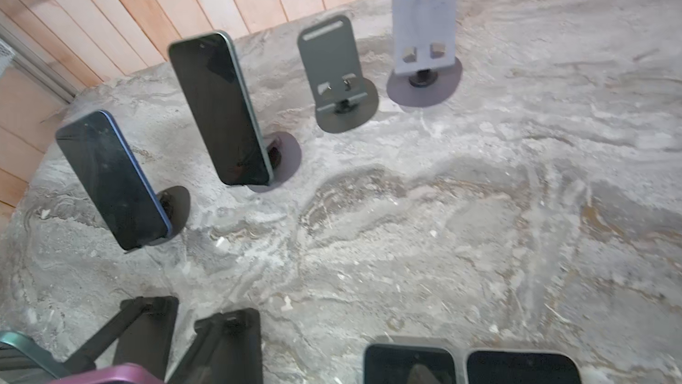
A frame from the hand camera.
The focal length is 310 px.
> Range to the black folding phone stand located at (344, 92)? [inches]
I'd say 13.6 inches.
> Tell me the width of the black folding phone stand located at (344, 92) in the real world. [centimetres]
Looks like 5.7 centimetres.
